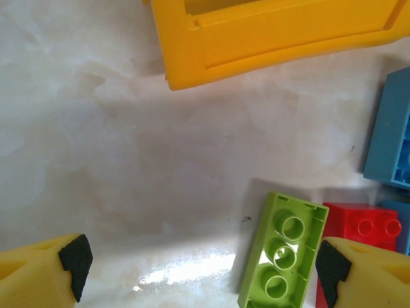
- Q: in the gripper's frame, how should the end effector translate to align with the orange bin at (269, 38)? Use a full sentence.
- To aim the arm at the orange bin at (269, 38), jog it 2.7 cm right and 7.0 cm up.
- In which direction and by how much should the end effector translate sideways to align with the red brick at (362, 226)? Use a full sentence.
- The left/right gap between the gripper fingers and the red brick at (362, 226) measures 8.3 cm right.
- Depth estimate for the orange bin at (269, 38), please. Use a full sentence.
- The orange bin at (269, 38) sits 10.3 cm from the camera.
